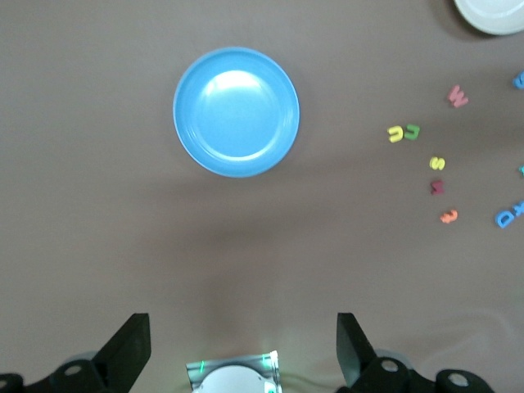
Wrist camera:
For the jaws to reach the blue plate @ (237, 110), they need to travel 34 millimetres to the left, 176 millimetres up and 368 millimetres forward.
